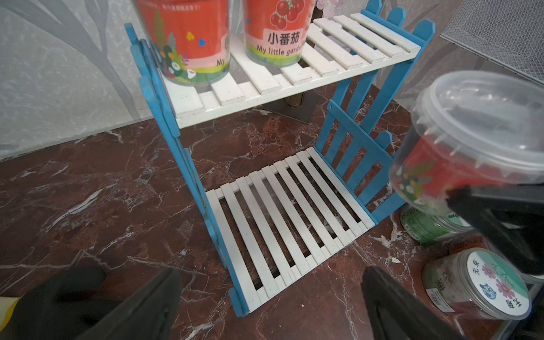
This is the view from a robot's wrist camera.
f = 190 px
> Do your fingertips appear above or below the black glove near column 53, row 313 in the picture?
above
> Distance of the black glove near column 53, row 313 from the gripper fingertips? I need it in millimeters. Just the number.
356
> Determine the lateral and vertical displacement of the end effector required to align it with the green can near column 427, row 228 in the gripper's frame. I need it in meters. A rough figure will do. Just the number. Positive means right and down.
[0.29, 0.16]
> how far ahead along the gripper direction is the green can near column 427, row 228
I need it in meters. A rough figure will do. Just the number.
0.20
